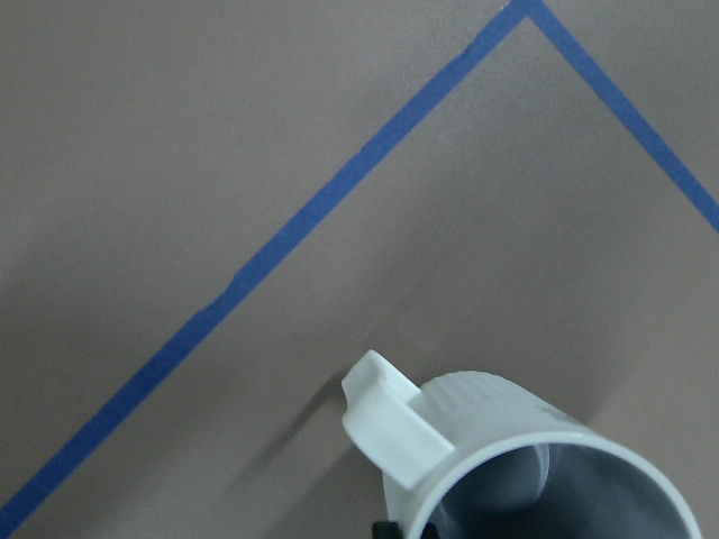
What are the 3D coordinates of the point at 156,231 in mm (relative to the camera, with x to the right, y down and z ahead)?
(-85, -15, 218)

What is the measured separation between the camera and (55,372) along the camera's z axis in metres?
0.21

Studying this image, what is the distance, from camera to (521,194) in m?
0.24

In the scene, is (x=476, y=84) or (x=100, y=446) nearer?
(x=100, y=446)

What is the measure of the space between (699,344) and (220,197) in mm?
241

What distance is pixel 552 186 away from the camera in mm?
245

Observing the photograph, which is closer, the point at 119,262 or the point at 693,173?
the point at 119,262

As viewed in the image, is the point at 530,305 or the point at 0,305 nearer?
the point at 0,305

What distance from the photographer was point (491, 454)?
158 mm

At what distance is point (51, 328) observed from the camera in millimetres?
212

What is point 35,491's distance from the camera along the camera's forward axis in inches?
8.32

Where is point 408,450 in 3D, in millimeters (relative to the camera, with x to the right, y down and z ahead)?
(14, 56, 158)

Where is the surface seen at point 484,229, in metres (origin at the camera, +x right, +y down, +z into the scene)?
(0.057, -0.018, 0.240)

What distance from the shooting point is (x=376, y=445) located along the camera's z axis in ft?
0.52

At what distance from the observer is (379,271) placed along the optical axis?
23.3 cm

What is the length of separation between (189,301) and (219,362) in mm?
29

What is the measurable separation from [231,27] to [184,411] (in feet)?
0.54

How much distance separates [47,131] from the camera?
0.21 metres

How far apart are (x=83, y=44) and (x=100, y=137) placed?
3.9cm

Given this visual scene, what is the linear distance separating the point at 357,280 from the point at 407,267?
0.02 metres

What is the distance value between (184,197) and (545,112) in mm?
168
